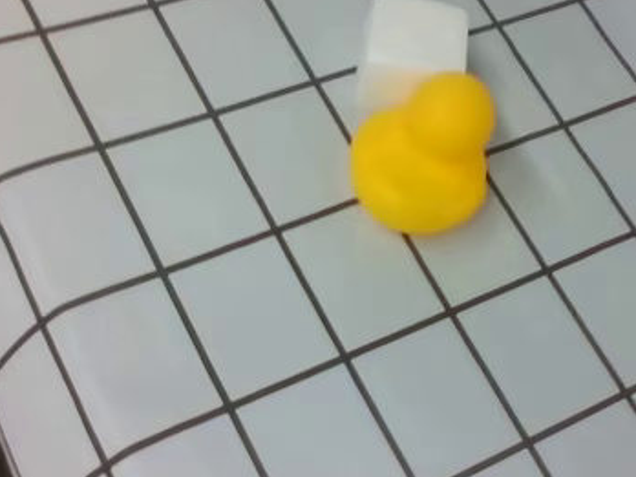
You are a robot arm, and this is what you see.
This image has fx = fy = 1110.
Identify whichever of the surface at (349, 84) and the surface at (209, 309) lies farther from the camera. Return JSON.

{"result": "surface at (349, 84)"}

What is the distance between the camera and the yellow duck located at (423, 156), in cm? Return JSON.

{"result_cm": 34.6}

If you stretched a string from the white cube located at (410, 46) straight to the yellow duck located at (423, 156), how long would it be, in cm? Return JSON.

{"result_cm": 4.1}

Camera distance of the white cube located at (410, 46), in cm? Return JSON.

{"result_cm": 36.3}

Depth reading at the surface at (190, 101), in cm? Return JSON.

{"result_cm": 36.8}

